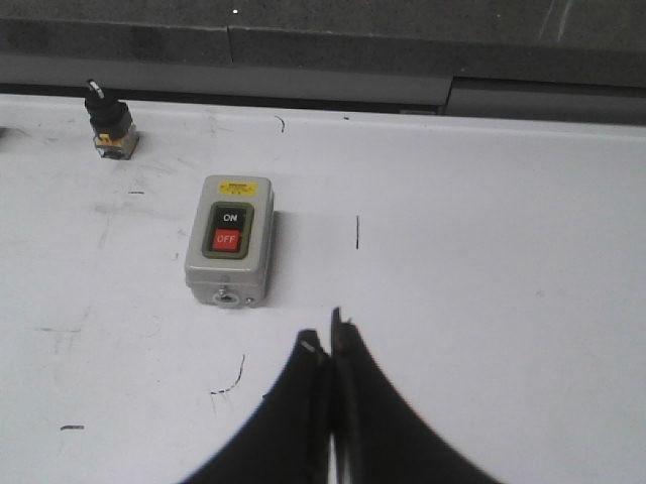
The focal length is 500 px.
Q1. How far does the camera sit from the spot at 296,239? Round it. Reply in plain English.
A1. Around 43 cm.

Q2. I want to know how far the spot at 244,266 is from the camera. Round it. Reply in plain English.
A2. I'd say 35 cm.

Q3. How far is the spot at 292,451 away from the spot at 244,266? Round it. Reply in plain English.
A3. About 29 cm apart.

